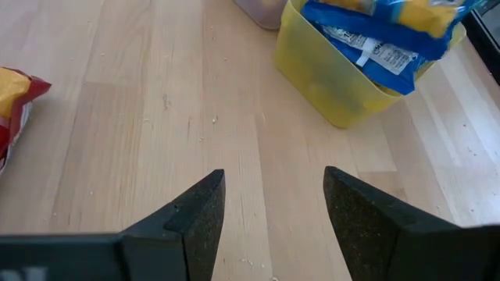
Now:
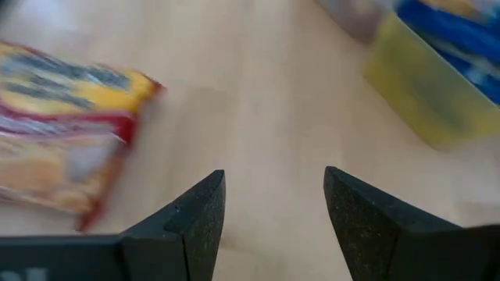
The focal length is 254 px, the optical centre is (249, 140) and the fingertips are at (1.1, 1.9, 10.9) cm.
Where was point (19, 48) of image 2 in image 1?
out of view
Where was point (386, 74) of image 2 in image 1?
[292, 63]
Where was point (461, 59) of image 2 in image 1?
[354, 48]
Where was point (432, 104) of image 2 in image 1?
[333, 89]
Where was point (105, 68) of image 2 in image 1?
out of view
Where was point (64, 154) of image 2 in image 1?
out of view
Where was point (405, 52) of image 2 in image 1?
[305, 42]
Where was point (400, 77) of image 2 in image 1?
[304, 65]
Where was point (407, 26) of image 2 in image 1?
[302, 17]
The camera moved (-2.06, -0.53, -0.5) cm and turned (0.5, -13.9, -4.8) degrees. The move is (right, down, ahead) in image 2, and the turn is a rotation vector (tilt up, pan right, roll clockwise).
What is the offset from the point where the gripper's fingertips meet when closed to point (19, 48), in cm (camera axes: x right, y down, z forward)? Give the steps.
Match in image 1: out of view, so can't triangulate
Depth ≈ 18.3 cm
Right of the camera = (x - centre x) × depth / focal length = (19 - 249) × 18.3 / 254 = -16.6 cm
Down from the camera = (y - centre y) × depth / focal length = (48 - 140) × 18.3 / 254 = -6.6 cm
From the fingertips = (right, down, depth) - fingertips = (-16.6, -6.6, 18.3) - (1.1, 1.9, 10.9) = (-17.7, -8.5, 7.4) cm
Between the fingers? no
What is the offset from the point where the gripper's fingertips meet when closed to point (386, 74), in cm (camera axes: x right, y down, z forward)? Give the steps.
Match in image 1: (292, 63)
Lens distortion: small
Without the rotation = (292, 63) rotated by (-0.5, 13.9, 4.8) degrees = (366, 66)
Parallax in x = 366 - 386 = -20 px
Pixels from centre = 366 - 249 = 117 px
Depth = (focal length × move right - pixels from centre × move ahead) / parallax = (254 × (-2.06) - 117 × (-0.5)) / (-20) = (-523.24 - (-58.5)) / (-20) = -464.74 / (-20) = 23.2 cm
Right of the camera = (x - centre x) × depth / focal length = (386 - 249) × 23.2 / 254 = 12.5 cm
Down from the camera = (y - centre y) × depth / focal length = (74 - 140) × 23.2 / 254 = -6.0 cm
From the fingertips = (right, down, depth) - fingertips = (12.5, -6.0, 23.2) - (1.1, 1.9, 10.9) = (11.4, -7.9, 12.3) cm
Between the fingers? no
